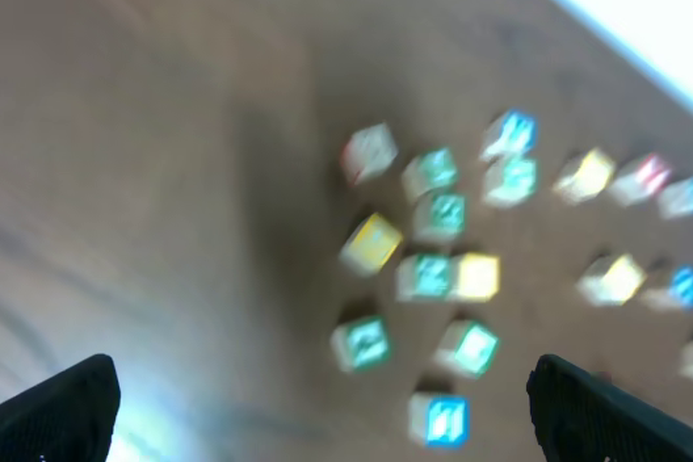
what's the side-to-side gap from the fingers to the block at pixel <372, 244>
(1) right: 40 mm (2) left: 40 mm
1
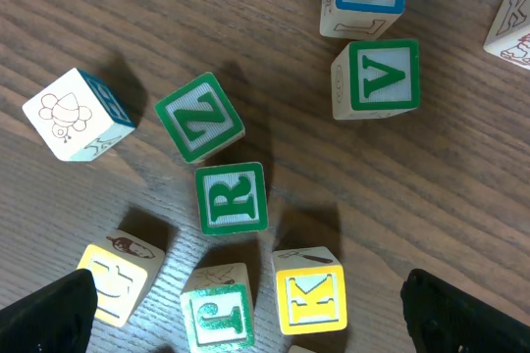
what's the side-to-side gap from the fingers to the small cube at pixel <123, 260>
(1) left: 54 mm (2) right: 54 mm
1
